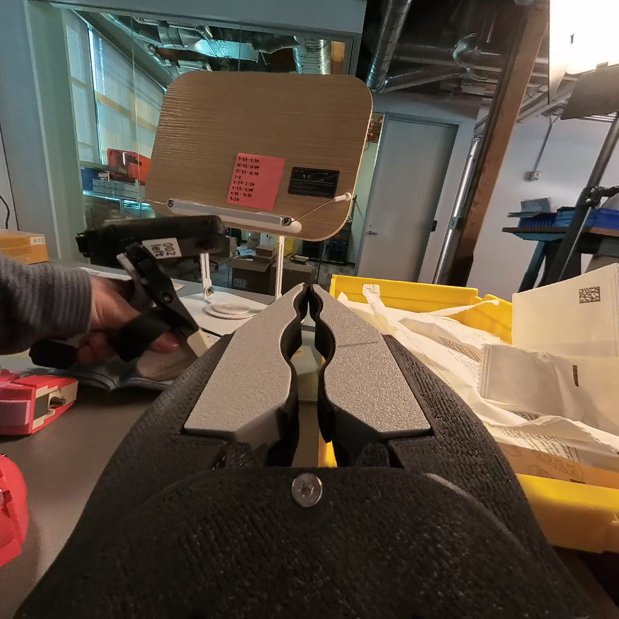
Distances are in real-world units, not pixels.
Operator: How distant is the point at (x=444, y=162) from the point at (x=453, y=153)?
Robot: 14 cm
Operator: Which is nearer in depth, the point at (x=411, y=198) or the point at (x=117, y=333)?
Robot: the point at (x=117, y=333)
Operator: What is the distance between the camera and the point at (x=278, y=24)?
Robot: 220 cm
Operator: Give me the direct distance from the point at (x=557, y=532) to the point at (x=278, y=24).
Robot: 329 cm
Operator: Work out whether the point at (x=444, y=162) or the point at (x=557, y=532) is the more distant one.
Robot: the point at (x=444, y=162)
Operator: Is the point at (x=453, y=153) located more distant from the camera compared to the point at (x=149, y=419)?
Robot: yes
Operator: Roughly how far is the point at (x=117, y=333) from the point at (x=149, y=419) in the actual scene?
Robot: 19 cm
